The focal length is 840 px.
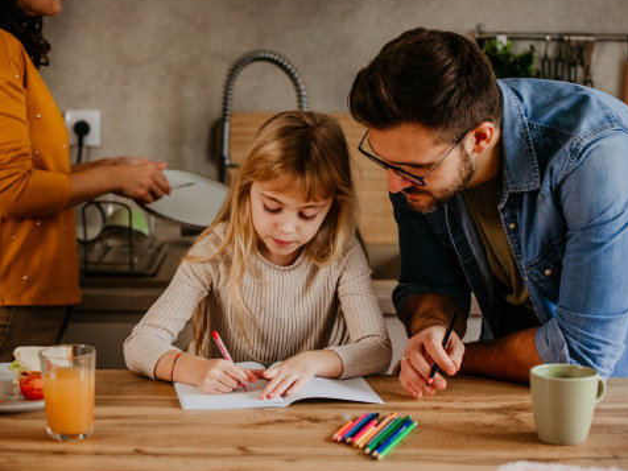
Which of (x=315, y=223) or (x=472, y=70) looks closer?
(x=472, y=70)

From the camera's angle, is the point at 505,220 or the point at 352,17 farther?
the point at 352,17

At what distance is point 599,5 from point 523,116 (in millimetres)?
1472

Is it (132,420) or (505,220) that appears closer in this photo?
(132,420)

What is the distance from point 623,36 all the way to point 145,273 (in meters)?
1.63

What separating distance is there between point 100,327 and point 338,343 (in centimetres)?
72

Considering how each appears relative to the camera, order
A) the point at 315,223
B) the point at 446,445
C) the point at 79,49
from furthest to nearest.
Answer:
1. the point at 79,49
2. the point at 315,223
3. the point at 446,445

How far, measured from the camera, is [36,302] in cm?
176

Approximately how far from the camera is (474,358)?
131 centimetres

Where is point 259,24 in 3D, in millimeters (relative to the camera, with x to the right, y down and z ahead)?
(-169, -653, 2583)

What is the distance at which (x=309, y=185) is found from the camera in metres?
1.47

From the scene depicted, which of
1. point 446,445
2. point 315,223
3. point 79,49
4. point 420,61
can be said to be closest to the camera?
point 446,445

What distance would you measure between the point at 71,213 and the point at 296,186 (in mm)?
648

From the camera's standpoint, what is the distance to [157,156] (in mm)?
2641

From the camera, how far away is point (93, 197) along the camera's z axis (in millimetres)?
1797

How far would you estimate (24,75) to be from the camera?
1679mm

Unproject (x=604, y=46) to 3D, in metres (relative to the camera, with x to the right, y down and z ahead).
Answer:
(0.90, -0.59, 2.62)

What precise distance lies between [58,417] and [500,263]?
83 centimetres

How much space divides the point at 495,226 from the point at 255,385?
20.3 inches

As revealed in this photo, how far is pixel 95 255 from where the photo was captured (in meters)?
2.22

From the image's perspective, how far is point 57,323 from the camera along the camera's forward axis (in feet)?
5.97

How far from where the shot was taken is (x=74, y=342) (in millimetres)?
2052

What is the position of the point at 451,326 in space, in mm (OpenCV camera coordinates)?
(201, 133, 1230)
